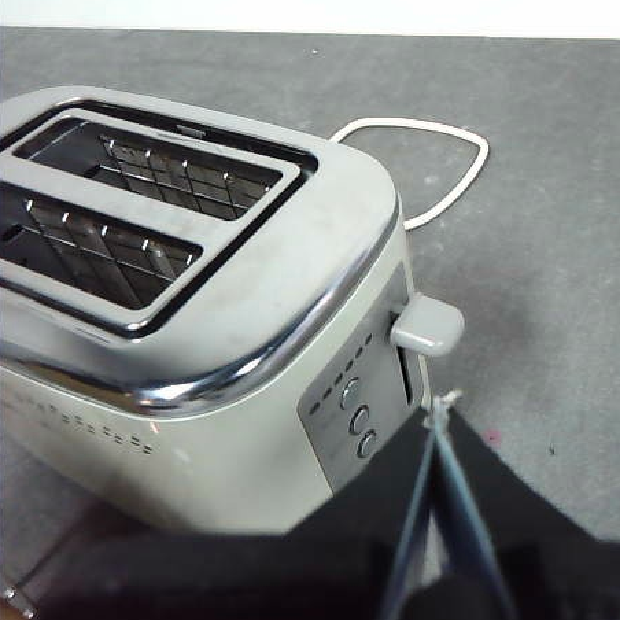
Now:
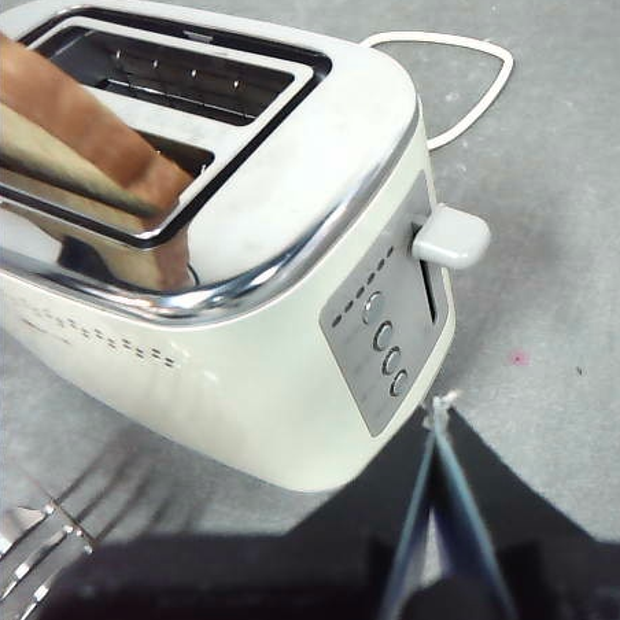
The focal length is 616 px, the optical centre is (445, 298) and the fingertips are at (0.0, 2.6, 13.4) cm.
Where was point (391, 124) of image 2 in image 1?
[372, 221]
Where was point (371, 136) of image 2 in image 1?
[353, 232]
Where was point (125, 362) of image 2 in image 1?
[103, 448]
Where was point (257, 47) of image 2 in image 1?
[247, 144]
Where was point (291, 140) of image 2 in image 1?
[277, 236]
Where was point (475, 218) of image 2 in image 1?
[450, 306]
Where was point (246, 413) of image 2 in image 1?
[219, 500]
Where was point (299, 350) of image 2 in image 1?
[277, 438]
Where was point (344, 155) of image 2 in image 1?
[328, 250]
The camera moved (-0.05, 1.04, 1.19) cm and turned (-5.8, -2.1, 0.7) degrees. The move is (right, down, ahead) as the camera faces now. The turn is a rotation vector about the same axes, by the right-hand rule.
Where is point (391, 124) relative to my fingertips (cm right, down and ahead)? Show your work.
Same point in image 1: (372, 221)
Lens distortion: small
With the camera's turn undone = (372, 221) rotated by (5.8, 2.1, -0.7) degrees = (392, 158)
Shift in y = 158 - 124 = 34 px
Pixels from centre = 158 - 298 = -140 px
Depth = (focal length * move down - pixels from centre * move ahead) / shift = (616 * 1.04 - (-140) * 1.19) / 34 = (640.64 - (-166.6)) / 34 = 807.24 / 34 = 23.7 cm
Right of the camera = (x - centre x) * depth / focal length = (391 - 445) * 23.7 / 616 = -2.1 cm
Down from the camera = (y - centre y) * depth / focal length = (124 - 298) * 23.7 / 616 = -6.7 cm
Offset = (right, down, depth) - fingertips = (-2.1, -6.7, 23.7) - (0.0, 2.6, 13.4) = (-2.1, -9.3, 10.3) cm
Between the fingers? no
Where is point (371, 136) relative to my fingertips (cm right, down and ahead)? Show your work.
Same point in image 1: (353, 232)
Lens distortion: small
With the camera's turn undone = (353, 232) rotated by (5.8, 2.1, -0.7) degrees = (374, 170)
Shift in y = 170 - 136 = 34 px
Pixels from centre = 170 - 298 = -128 px
Depth = (focal length * move down - pixels from centre * move ahead) / shift = (616 * 1.04 - (-128) * 1.19) / 34 = (640.64 - (-152.32)) / 34 = 792.96 / 34 = 23.3 cm
Right of the camera = (x - centre x) * depth / focal length = (371 - 445) * 23.3 / 616 = -2.8 cm
Down from the camera = (y - centre y) * depth / focal length = (136 - 298) * 23.3 / 616 = -6.1 cm
Offset = (right, down, depth) - fingertips = (-2.8, -6.1, 23.3) - (0.0, 2.6, 13.4) = (-2.8, -8.7, 9.9) cm
Between the fingers? no
